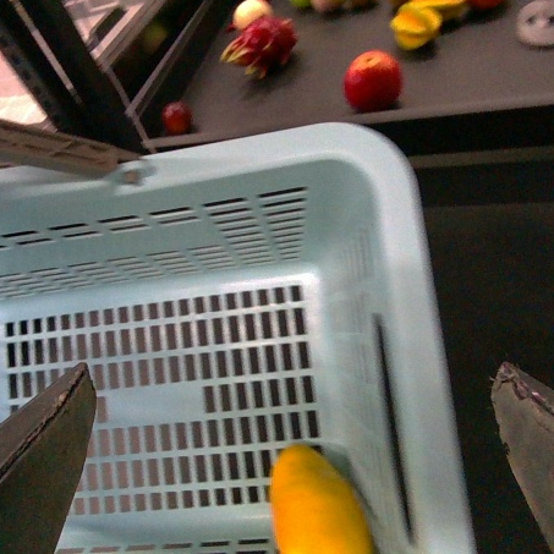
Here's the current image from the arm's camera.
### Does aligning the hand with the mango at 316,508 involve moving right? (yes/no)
Yes.

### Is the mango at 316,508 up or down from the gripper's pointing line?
down

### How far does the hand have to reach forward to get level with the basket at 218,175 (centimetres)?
13.1

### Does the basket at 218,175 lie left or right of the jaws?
left

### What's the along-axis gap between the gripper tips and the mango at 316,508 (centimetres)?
10.8

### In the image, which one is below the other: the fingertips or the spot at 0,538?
The spot at 0,538.

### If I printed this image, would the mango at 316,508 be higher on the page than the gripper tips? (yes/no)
No.

